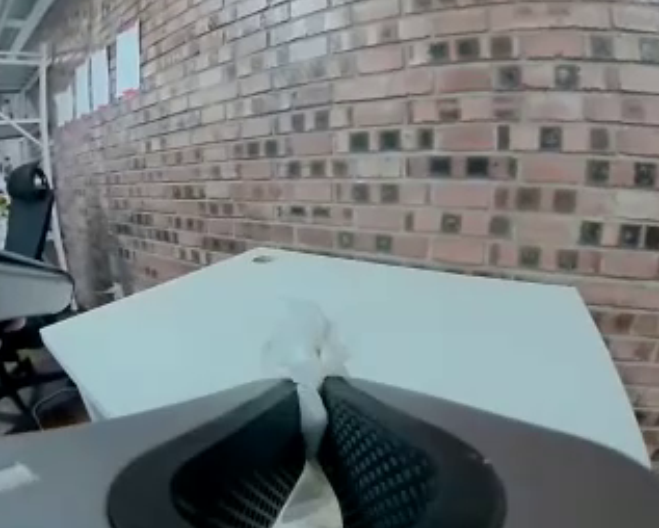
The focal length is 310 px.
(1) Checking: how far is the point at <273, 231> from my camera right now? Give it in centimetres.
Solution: roughly 88.9 centimetres
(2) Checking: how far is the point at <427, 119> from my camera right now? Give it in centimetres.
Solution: roughly 60.5 centimetres
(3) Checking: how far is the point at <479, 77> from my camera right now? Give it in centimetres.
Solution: roughly 53.1 centimetres
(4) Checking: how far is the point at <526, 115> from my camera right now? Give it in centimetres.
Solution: roughly 51.4 centimetres
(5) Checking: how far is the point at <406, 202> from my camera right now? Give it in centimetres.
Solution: roughly 68.5 centimetres
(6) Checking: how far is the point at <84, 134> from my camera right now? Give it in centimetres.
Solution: roughly 136.3 centimetres
